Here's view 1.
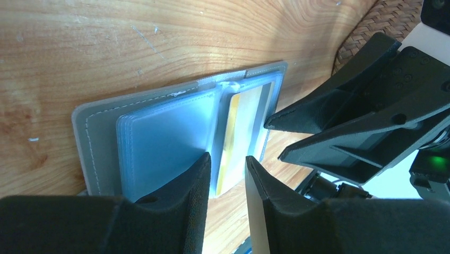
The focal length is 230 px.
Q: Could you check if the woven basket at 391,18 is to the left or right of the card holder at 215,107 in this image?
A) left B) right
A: B
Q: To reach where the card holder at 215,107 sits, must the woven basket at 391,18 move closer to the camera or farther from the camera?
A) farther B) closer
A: B
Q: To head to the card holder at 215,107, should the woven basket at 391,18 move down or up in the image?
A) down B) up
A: A
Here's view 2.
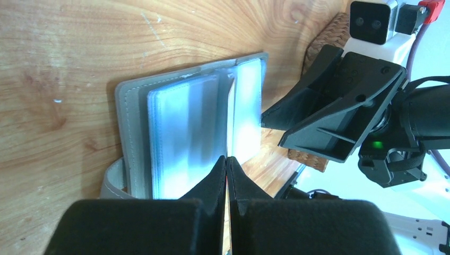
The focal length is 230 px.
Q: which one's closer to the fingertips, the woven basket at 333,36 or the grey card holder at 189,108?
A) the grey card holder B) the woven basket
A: A
